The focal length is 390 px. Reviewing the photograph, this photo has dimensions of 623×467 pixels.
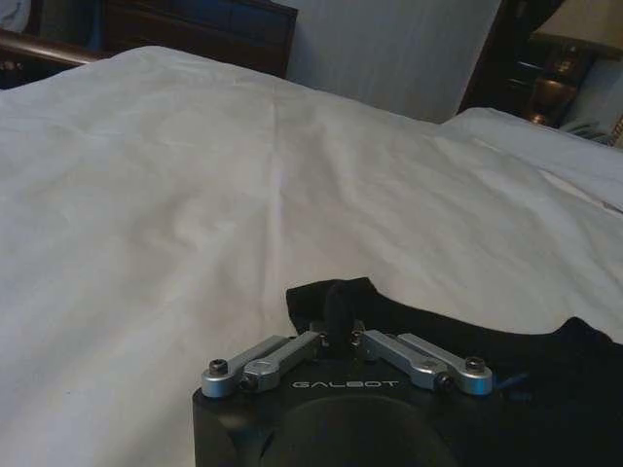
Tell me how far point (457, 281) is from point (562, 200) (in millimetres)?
377

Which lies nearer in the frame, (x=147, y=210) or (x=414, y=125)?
(x=147, y=210)

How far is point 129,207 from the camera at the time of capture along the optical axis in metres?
0.301

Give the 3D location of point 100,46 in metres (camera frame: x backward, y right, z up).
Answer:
(-2.333, -1.303, 1.172)

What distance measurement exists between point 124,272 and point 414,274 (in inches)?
8.50

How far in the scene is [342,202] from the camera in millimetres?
413

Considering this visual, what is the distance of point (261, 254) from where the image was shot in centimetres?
27.9

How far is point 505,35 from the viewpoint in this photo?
294.0cm

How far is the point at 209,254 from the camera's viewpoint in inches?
10.57

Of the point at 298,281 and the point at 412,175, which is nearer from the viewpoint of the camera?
the point at 298,281

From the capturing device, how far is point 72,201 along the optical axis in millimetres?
286

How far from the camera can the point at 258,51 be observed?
97.29 inches

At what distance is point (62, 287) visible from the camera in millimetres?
209

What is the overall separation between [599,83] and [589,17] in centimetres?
39.7

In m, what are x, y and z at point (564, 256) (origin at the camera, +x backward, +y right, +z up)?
(-0.433, 0.283, -0.021)

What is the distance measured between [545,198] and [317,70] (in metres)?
2.785

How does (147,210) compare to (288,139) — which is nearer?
(147,210)

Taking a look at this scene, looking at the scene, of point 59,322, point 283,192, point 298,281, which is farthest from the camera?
point 283,192

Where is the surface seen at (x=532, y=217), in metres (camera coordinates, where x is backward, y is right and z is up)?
(-0.523, 0.300, 0.028)

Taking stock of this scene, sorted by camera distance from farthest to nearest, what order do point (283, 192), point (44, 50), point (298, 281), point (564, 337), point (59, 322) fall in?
point (44, 50) → point (283, 192) → point (564, 337) → point (298, 281) → point (59, 322)

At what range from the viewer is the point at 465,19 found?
9.857 feet

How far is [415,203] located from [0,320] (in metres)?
0.400

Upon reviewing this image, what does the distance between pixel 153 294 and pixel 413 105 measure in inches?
133.91
